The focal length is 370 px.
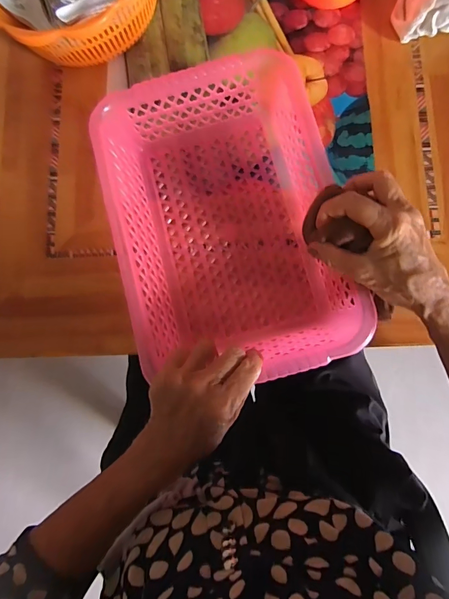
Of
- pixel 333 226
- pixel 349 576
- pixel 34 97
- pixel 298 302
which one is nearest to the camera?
pixel 349 576

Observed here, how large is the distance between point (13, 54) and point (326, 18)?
40.2cm

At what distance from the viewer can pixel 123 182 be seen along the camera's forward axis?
37.6 cm

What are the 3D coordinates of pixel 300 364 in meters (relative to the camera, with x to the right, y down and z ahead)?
(0.069, 0.055, 0.332)

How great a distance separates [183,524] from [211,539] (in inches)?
1.12

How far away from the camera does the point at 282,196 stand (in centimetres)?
40.9

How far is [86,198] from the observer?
0.44 metres

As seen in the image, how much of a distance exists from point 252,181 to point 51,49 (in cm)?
28.1

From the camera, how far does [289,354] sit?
34.3 centimetres

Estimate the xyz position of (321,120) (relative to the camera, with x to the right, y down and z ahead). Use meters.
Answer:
(0.114, -0.212, 0.406)

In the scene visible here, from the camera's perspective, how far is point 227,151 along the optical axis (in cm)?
41.5

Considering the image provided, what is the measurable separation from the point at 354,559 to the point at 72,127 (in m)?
0.52

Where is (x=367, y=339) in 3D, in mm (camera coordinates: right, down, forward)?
(128, 33, 328)

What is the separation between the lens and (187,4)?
0.43 meters

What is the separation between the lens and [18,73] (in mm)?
448

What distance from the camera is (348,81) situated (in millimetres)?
405

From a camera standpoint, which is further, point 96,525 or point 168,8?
point 168,8

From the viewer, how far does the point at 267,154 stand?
413 millimetres

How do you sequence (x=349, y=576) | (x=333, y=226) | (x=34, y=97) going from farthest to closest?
(x=34, y=97)
(x=333, y=226)
(x=349, y=576)

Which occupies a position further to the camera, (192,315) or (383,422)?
(383,422)

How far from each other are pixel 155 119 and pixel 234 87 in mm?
93

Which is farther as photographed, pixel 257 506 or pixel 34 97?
pixel 34 97

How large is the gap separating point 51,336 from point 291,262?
0.954 feet
